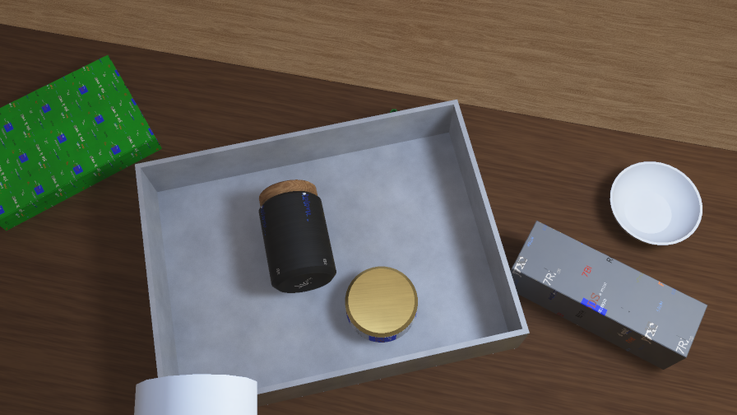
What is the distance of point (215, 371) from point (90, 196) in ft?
0.95

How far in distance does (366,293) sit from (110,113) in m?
0.42

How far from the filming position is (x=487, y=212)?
0.86 meters

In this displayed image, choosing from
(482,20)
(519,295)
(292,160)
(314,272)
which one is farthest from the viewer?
(482,20)

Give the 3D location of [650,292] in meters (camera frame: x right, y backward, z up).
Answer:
(0.312, -0.821, -0.094)

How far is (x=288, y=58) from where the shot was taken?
1.83m

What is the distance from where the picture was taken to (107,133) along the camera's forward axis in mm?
956

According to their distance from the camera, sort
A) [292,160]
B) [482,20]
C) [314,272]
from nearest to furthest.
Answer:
[314,272] < [292,160] < [482,20]

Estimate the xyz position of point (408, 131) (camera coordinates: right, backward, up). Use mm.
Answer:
(51, -952, 98)

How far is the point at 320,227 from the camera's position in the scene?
0.86 metres

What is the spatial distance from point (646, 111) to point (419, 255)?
1.07m

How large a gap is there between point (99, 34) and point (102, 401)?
4.150 ft

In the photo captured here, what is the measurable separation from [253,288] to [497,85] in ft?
3.52

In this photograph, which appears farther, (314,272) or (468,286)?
(468,286)

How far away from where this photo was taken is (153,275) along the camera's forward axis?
0.84 m

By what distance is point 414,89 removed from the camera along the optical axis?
70.48 inches

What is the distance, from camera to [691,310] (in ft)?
2.67

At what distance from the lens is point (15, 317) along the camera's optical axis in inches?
35.26

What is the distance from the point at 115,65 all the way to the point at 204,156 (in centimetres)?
24.8

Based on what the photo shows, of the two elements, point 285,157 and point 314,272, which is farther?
point 285,157

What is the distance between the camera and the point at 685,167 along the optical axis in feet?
3.14

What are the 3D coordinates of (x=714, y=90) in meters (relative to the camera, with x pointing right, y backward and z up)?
(0.829, -1.776, 0.281)
